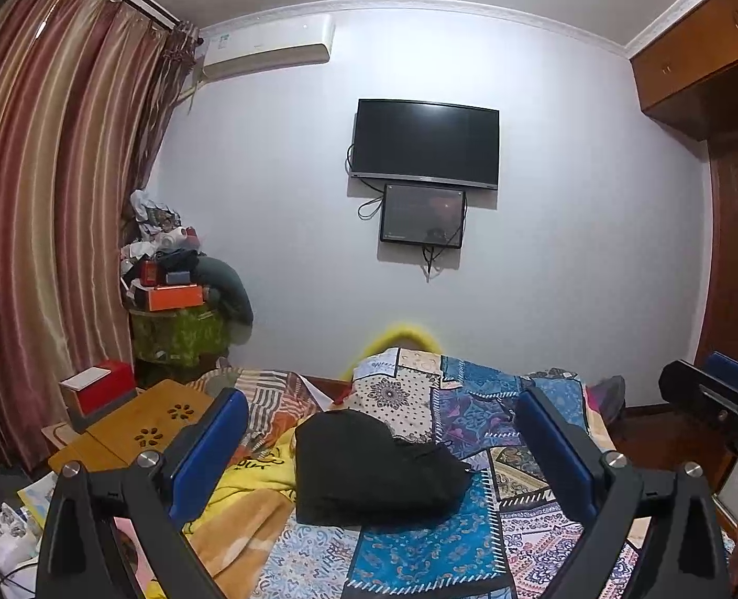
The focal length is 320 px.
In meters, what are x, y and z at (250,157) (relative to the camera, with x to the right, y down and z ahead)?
(-0.673, -0.799, 1.603)

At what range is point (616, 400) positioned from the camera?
1.249m

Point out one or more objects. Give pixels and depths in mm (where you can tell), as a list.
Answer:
- patchwork bedspread (423, 549): 369 mm
- yellow blanket (245, 507): 385 mm
- red box (98, 386)
- black garment (376, 470): 470 mm
- wooden lap table (135, 428): 590 mm
- curtain (41, 224)

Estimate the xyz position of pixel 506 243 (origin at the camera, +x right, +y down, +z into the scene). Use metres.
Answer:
(0.693, -0.288, 1.513)

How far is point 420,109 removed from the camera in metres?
1.391

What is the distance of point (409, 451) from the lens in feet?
1.896

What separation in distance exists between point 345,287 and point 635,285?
172.1 cm

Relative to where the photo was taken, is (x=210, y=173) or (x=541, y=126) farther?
(x=210, y=173)

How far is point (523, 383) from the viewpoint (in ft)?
2.795

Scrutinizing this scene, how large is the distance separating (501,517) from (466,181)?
4.615 ft

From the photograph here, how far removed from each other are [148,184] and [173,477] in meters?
2.214

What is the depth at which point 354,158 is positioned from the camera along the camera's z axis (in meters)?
1.475

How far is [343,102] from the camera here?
4.901 ft

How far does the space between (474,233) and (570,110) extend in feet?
3.218

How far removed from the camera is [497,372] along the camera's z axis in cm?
91.6

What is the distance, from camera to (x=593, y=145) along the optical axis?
1340mm

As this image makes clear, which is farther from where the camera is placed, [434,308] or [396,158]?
[434,308]

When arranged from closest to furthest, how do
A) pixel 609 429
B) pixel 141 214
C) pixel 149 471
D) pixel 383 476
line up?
pixel 149 471 → pixel 383 476 → pixel 609 429 → pixel 141 214
